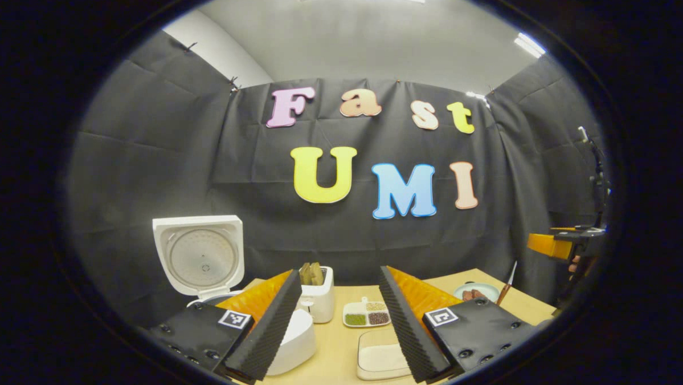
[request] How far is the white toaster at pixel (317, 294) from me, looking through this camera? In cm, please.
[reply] 48.9 centimeters
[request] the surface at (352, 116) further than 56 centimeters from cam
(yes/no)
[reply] yes
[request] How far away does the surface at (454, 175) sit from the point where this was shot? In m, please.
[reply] 0.972 meters
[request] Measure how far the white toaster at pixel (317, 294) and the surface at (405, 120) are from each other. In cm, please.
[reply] 113.1 centimeters
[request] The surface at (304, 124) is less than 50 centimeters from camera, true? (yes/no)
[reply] no
